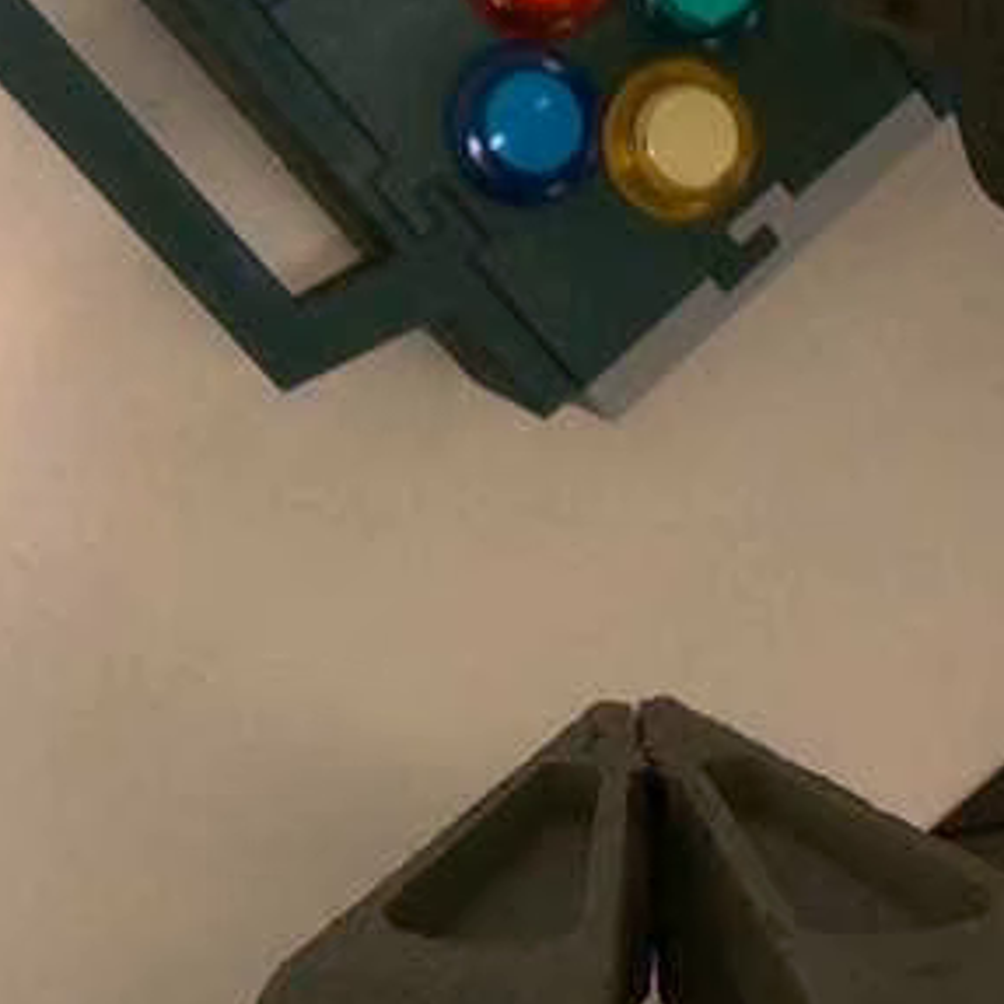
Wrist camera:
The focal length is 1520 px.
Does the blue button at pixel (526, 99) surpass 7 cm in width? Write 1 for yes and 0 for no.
0
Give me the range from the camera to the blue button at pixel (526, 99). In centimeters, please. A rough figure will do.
Around 30 cm
